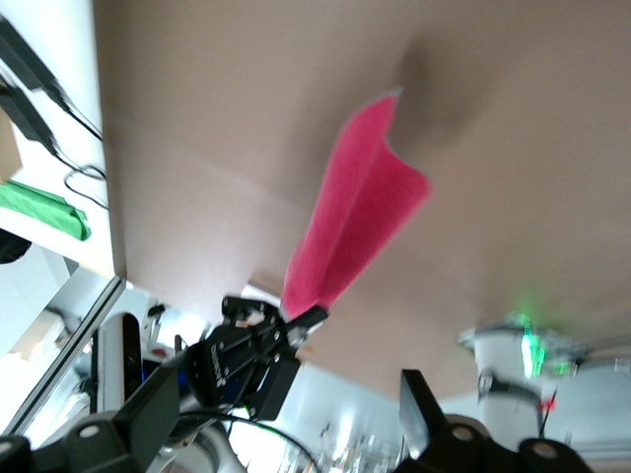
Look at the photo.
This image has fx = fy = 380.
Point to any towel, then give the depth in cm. <355, 217>, 46 centimeters
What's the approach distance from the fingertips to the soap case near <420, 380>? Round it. not found
